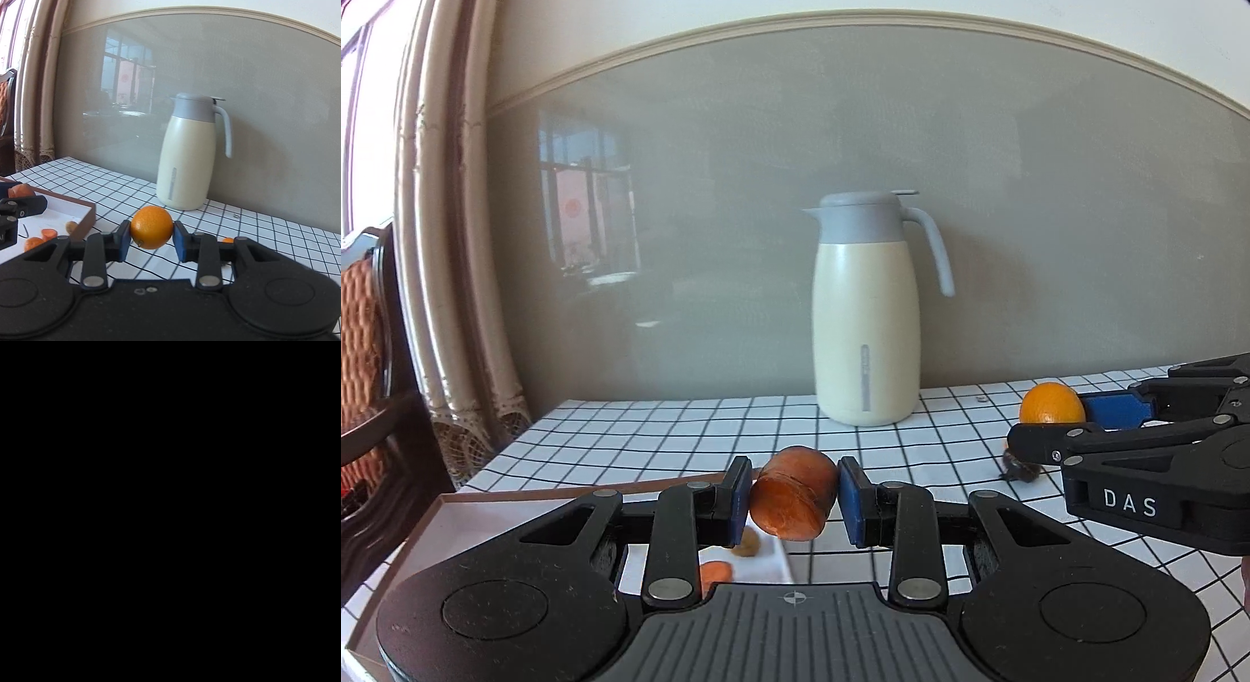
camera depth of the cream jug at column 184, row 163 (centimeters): 44
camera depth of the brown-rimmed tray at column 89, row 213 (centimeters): 33
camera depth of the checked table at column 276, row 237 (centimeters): 41
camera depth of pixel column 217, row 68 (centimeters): 48
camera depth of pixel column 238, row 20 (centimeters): 42
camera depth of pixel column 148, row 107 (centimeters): 58
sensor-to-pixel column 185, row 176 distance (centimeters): 44
